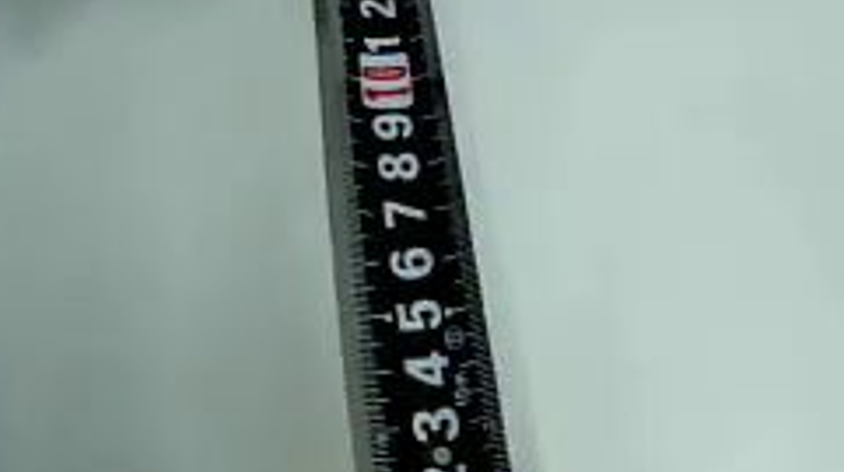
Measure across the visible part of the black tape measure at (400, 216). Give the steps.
Physical size ≈ 2.4 cm
Edge pixels: (336, 228), (464, 206)
Size in the image = √((464 − 336)² + (228 − 206)²) = 130 px
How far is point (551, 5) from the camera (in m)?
0.174
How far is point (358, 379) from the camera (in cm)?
13.5
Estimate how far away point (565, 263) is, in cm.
14.9
